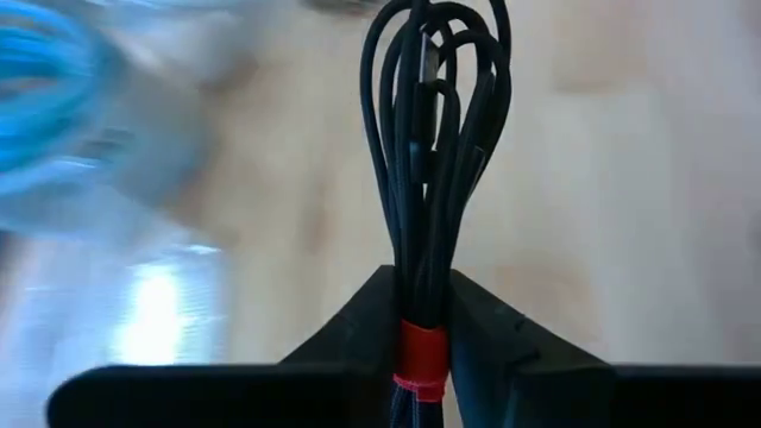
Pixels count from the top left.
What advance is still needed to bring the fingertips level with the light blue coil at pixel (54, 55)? ~22.7 centimetres
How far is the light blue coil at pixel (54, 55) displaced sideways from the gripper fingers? left 27.0 centimetres
